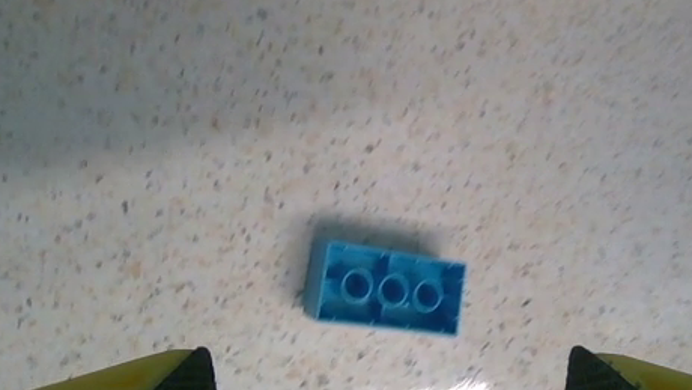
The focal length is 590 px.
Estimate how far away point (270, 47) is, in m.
0.25
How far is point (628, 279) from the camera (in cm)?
31.6
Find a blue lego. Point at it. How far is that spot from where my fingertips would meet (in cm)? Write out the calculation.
Where the fingertips would meet: at (391, 381), depth ≈ 9.3 cm
Blue lego: at (364, 286), depth ≈ 23.8 cm
Forward = object depth - fingertip depth = 23.8 - 9.3 = 14.5 cm
Right of the fingertips ≈ -0.9 cm
Down from the fingertips ≈ 1.5 cm
Total distance = √(forward² + right² + down²) = √(14.5² + (-0.9)² + 1.5²) = 14.6 cm
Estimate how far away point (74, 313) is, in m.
0.21
